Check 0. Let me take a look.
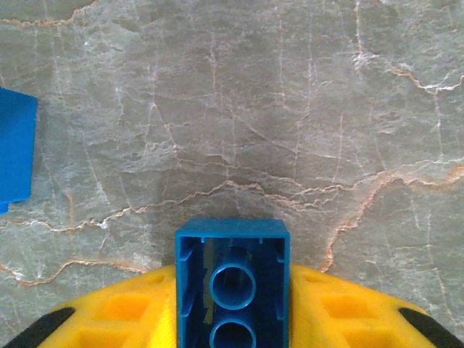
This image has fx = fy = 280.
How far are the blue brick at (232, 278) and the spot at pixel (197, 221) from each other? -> 2.2 cm
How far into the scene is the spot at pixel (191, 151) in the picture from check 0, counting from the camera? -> 10.1 cm
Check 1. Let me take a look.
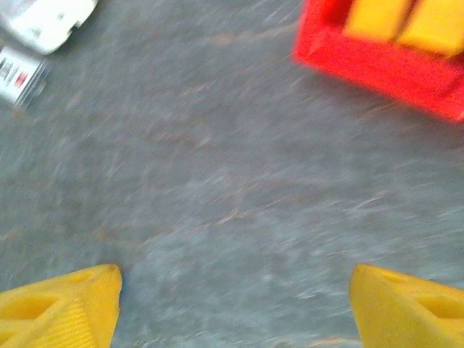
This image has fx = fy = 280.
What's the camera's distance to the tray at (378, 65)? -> 18.3 cm
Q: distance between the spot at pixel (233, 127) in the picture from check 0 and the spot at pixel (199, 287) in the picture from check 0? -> 5.6 cm
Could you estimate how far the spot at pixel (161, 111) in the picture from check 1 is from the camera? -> 26.2 cm
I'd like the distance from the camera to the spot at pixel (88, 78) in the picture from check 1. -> 29.5 cm
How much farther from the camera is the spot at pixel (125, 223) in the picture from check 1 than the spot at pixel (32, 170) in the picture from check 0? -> 13.8 cm
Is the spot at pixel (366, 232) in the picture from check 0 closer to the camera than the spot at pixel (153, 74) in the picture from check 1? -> Yes
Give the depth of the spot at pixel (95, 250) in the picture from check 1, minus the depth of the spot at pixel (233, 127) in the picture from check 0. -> 14.4 cm
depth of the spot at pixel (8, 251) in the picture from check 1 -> 26.6 cm
